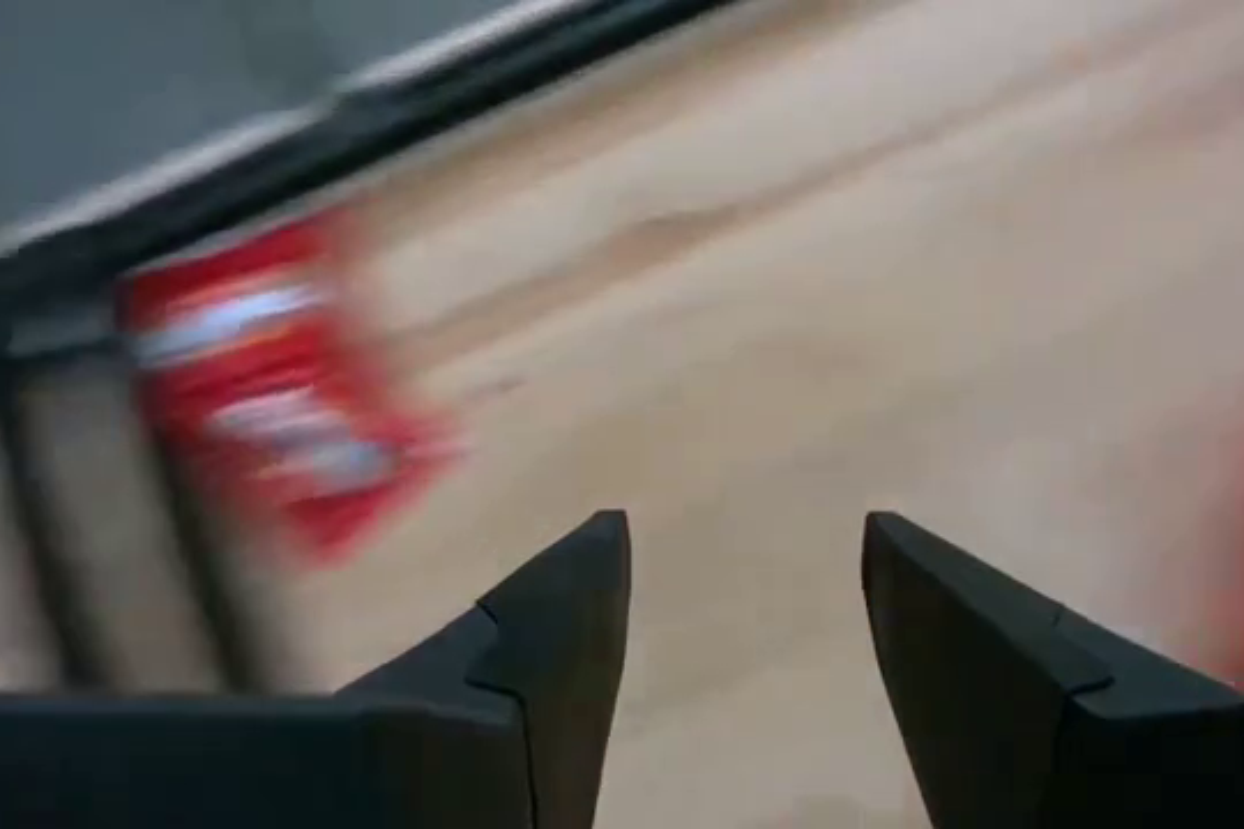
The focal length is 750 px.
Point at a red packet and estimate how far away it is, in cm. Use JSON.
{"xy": [270, 401], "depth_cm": 29.0}
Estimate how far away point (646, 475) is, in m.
0.293
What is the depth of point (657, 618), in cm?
28.3
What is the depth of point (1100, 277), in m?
0.303
